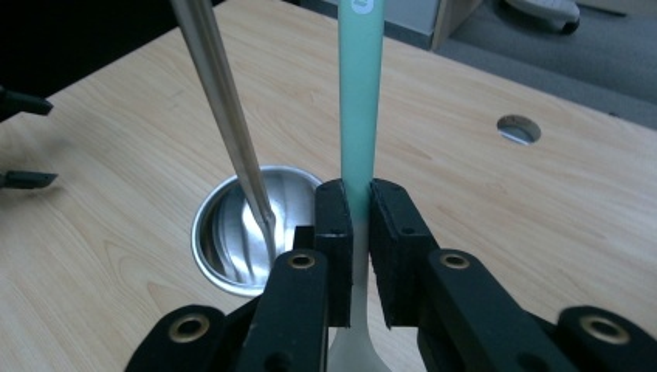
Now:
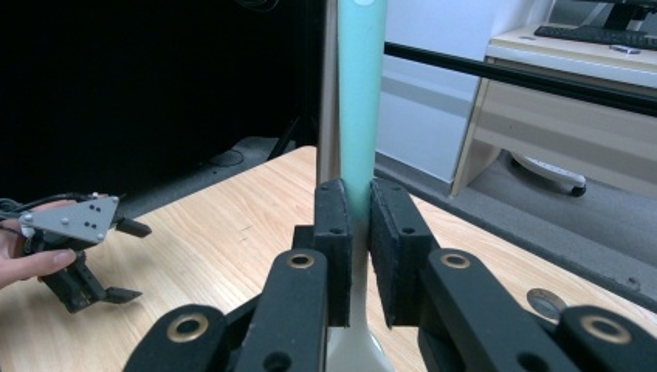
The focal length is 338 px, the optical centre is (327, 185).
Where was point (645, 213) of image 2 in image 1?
[639, 42]
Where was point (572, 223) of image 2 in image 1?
[559, 65]
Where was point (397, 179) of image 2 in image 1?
hidden
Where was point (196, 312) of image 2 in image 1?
on the gripper
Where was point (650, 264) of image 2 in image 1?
[633, 96]
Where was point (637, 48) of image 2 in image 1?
out of view
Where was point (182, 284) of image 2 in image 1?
[108, 162]
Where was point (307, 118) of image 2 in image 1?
out of view
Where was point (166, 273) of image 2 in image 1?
[88, 153]
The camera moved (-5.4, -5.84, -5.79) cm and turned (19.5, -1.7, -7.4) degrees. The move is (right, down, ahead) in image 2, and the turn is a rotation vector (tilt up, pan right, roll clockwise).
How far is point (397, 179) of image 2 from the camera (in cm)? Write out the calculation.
Match in image 1: hidden, so can't triangulate
Depth ≈ 179.4 cm
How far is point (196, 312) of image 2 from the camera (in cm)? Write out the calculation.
Match in image 1: it moves with the camera, so can't triangulate
Depth ≈ 5.8 cm
